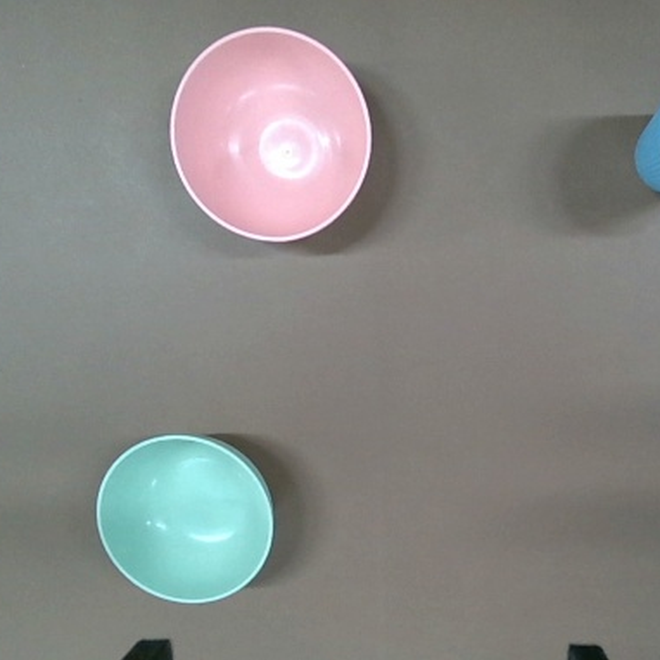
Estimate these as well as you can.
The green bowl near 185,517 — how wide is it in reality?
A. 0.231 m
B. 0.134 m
B
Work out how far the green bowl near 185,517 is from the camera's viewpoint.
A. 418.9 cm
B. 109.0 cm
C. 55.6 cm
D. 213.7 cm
C
